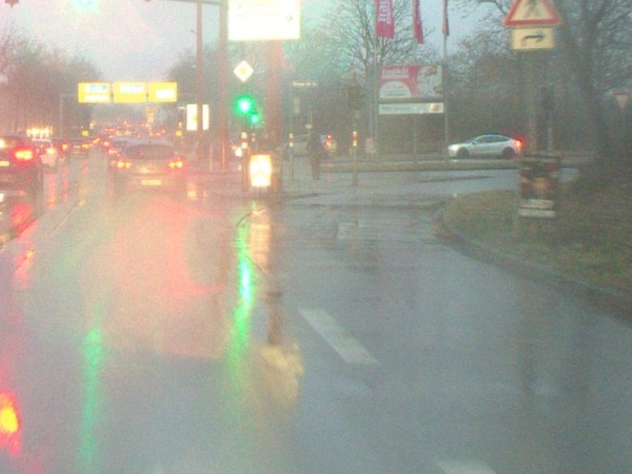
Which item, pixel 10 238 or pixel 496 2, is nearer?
pixel 496 2

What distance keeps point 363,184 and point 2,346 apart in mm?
28940

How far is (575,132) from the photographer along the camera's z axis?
2005 cm

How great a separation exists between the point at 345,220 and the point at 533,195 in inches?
723

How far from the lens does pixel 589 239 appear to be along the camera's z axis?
1976 cm

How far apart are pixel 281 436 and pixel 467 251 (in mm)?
19177

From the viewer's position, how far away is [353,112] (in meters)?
38.1

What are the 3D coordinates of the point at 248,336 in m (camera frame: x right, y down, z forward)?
(-1.92, 2.69, 38.39)

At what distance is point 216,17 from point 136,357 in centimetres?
946

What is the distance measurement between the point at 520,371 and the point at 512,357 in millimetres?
208

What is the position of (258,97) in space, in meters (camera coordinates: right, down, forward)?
(-1.62, -3.76, 38.03)

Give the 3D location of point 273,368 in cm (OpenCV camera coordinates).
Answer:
(-121, 353, 3835)

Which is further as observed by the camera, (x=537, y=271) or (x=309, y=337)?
(x=309, y=337)

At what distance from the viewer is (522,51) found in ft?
65.6

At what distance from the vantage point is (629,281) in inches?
551

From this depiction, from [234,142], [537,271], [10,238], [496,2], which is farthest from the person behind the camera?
[234,142]

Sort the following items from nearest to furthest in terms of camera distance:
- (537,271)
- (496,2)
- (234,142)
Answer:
(537,271)
(496,2)
(234,142)

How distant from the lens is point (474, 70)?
65.9 ft

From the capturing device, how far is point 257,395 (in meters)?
38.3

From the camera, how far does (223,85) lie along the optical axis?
3964 cm

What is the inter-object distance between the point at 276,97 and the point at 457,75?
1827cm

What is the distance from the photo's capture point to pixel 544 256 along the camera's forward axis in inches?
670
